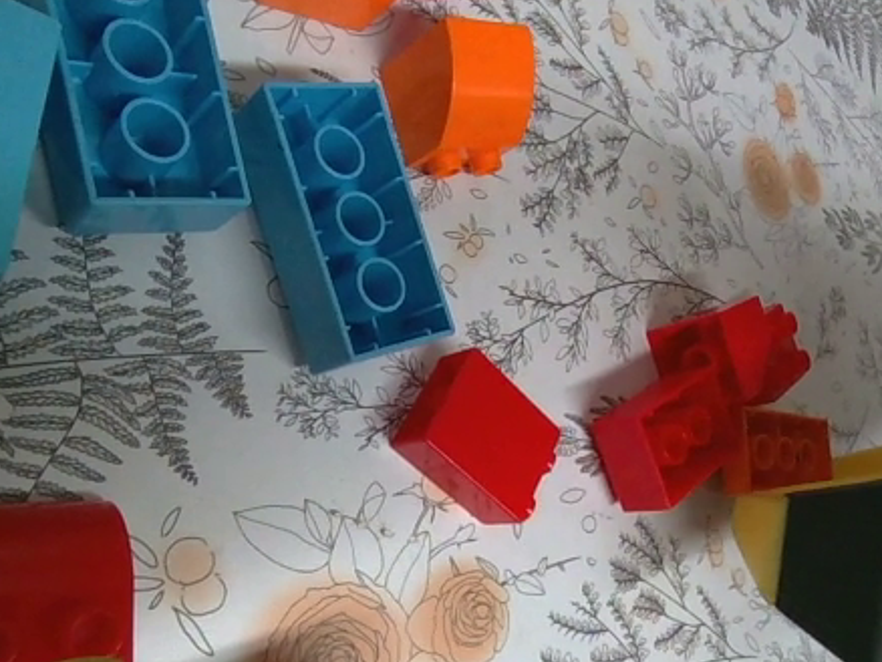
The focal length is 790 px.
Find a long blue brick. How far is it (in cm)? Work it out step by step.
Location: (337, 218)
Edge pixels: (264, 238), (409, 194)
Size in pixels = √((409 − 264)² + (238 − 194)²) = 152 px
Real size ≈ 3.6 cm
Depth = focal length × real size ÷ size in pixels = 790 × 3.6 ÷ 152 = 18.7 cm
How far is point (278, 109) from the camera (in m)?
0.177
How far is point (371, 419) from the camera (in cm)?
20.2
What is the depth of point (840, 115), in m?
0.433
